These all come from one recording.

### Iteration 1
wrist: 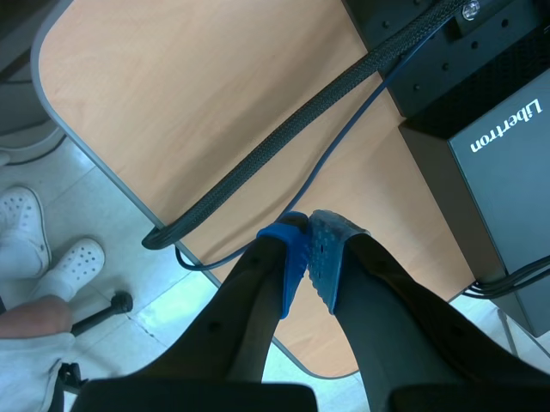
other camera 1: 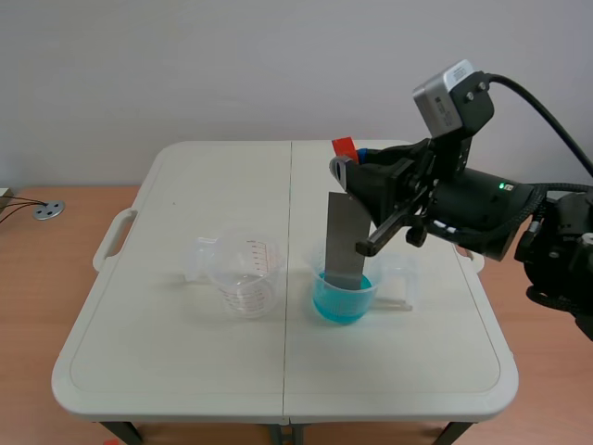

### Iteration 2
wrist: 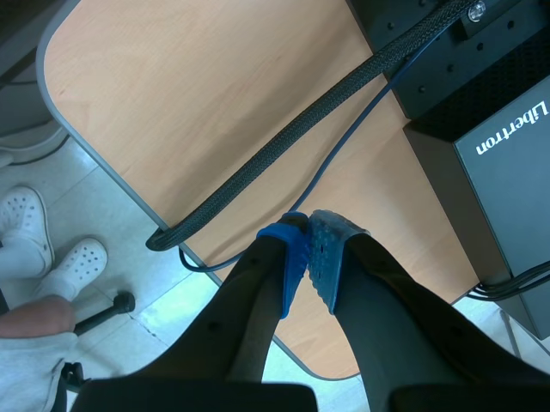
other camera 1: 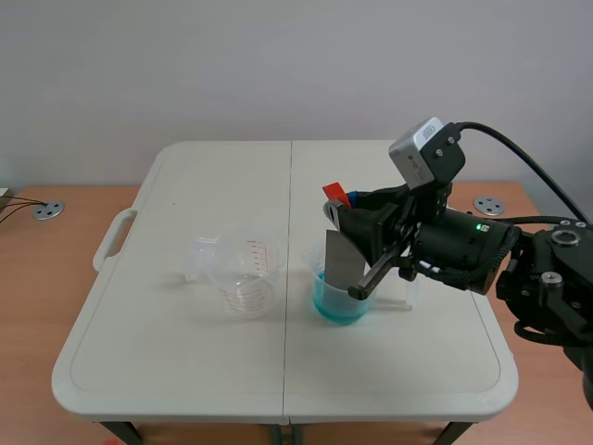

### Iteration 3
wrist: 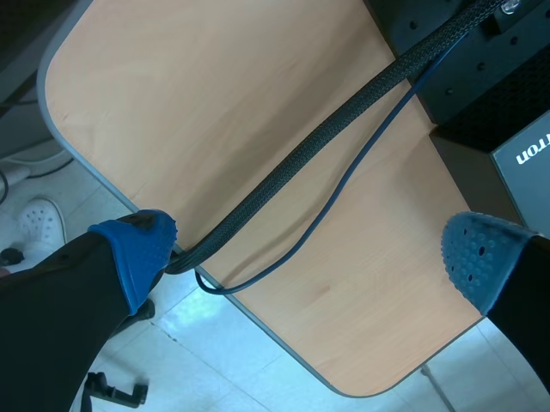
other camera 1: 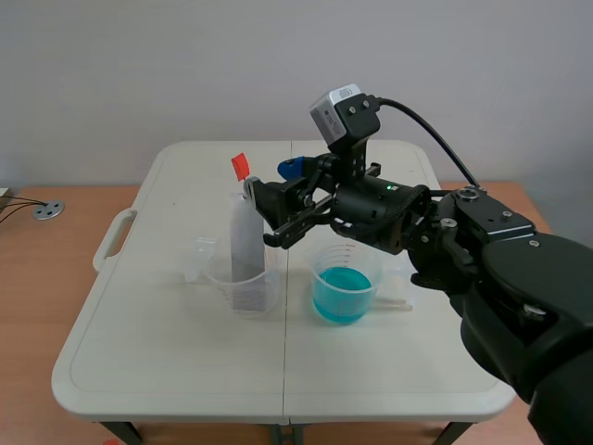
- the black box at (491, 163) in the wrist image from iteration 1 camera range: 25.6 cm
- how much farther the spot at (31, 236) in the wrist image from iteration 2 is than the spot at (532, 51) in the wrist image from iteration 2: 63.3 cm
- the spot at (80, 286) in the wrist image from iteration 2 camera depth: 95.0 cm
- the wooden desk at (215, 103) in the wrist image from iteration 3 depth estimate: 25.3 cm
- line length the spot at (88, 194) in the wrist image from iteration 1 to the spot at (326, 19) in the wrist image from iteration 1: 88.2 cm
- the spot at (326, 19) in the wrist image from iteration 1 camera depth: 26.8 cm
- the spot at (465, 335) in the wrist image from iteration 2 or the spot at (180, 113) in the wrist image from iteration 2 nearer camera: The spot at (465, 335) in the wrist image from iteration 2
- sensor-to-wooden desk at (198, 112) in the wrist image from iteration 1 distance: 27.8 cm
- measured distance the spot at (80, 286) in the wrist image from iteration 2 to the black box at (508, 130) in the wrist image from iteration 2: 104.9 cm
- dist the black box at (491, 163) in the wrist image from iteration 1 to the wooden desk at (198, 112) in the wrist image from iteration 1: 23.4 cm
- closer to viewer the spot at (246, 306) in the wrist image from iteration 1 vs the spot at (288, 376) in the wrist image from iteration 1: The spot at (246, 306) in the wrist image from iteration 1
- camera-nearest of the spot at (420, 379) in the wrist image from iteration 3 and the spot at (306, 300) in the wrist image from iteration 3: The spot at (306, 300) in the wrist image from iteration 3
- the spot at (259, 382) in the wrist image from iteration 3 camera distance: 123.3 cm
